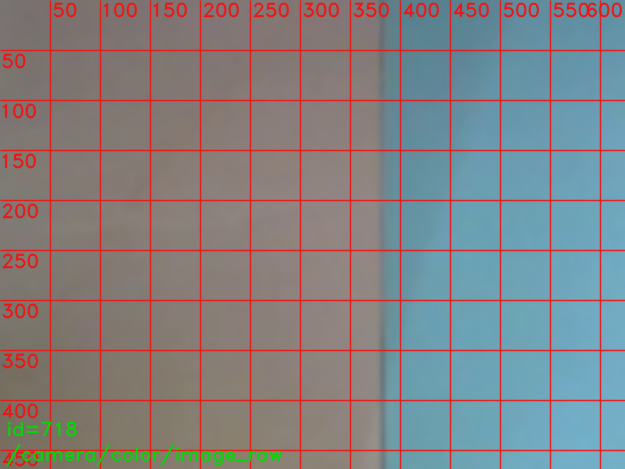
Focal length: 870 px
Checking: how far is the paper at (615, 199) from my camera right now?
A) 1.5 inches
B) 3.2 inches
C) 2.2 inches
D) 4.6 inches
D
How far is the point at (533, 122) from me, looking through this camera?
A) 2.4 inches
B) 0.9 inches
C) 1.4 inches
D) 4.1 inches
D
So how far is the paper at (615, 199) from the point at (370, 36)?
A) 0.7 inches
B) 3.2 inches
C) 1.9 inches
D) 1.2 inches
C
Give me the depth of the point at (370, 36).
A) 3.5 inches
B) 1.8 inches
A
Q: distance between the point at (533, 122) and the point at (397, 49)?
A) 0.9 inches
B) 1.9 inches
A
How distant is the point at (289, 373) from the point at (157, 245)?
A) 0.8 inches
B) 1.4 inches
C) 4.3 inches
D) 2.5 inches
A
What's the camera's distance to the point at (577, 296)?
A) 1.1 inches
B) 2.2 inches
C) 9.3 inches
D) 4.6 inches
D
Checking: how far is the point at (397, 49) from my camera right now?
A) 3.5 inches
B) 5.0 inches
A
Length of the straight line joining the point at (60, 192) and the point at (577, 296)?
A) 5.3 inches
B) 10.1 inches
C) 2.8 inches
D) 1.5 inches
C
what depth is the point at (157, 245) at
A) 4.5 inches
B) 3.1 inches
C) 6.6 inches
B
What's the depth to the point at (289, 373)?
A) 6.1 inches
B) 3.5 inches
B
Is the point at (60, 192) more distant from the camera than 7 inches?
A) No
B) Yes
A
